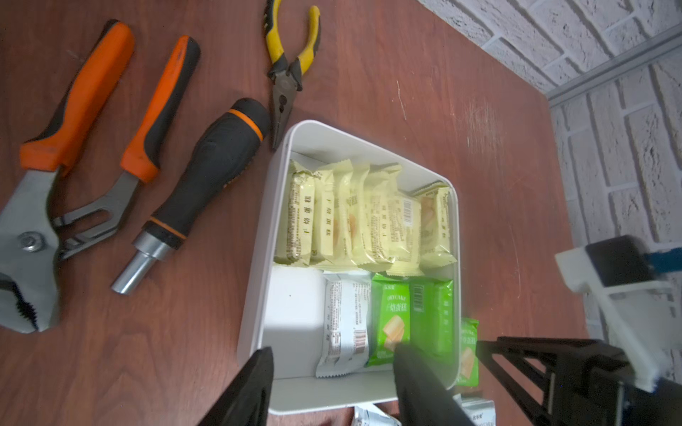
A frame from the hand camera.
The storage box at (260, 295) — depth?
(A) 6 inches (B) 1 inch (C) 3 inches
A
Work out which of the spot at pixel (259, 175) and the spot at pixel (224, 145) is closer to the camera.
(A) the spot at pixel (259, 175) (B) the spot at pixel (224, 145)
B
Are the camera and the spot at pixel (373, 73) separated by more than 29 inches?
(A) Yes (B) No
B
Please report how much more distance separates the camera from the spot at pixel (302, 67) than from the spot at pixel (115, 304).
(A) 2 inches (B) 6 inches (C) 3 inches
C
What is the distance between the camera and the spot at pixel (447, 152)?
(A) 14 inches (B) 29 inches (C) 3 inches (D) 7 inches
A
